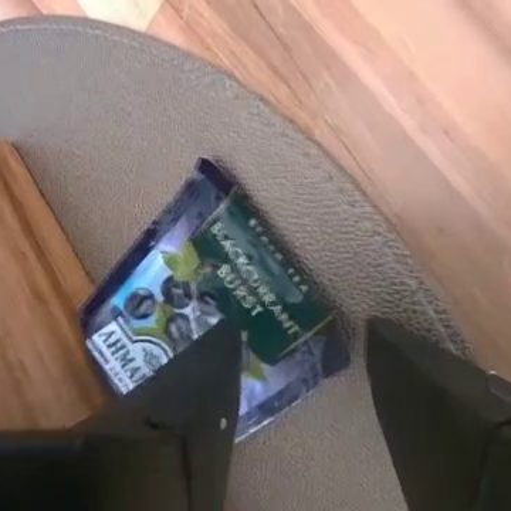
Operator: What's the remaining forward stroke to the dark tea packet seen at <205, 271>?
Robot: For the fingertips to be even with the dark tea packet seen at <205, 271>, the arm must advance 0.014 meters.
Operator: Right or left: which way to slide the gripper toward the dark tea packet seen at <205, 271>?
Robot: The dark tea packet seen at <205, 271> is positioned to the gripper's left.
